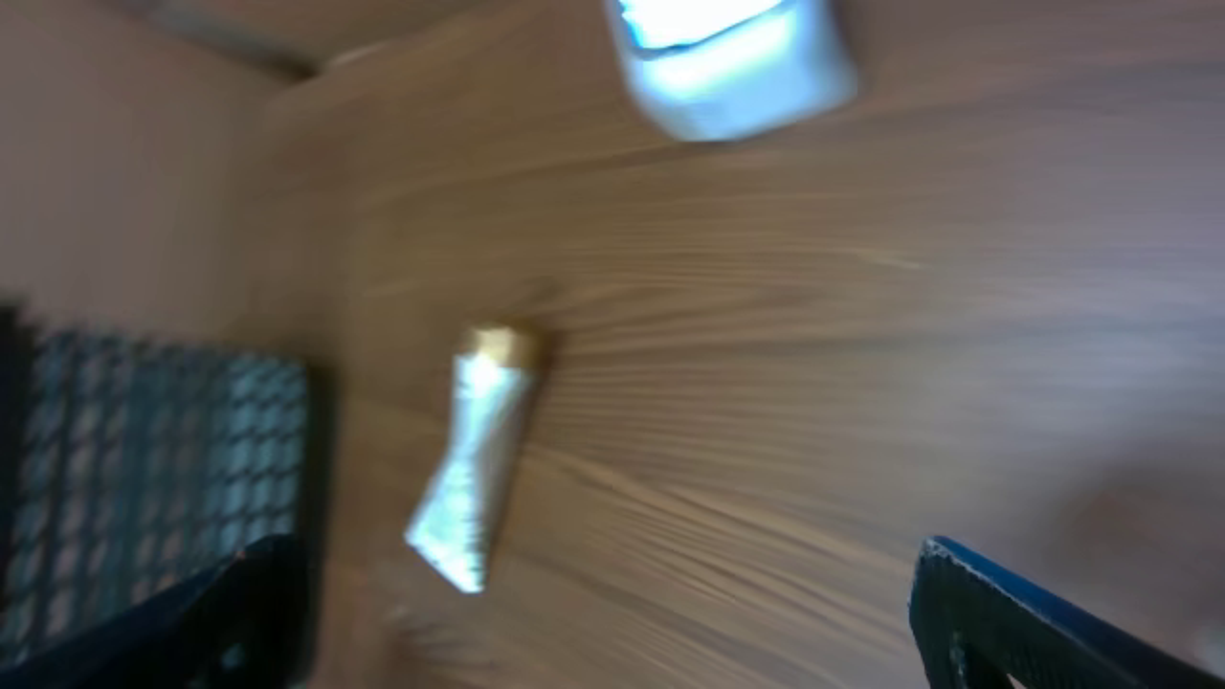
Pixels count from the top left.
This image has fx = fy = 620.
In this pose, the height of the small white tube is 5.3 centimeters.
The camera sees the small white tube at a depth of 41.8 centimeters.
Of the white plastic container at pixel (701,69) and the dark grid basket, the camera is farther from the dark grid basket.
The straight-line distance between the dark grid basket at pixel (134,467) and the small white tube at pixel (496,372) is 32.4 centimeters.
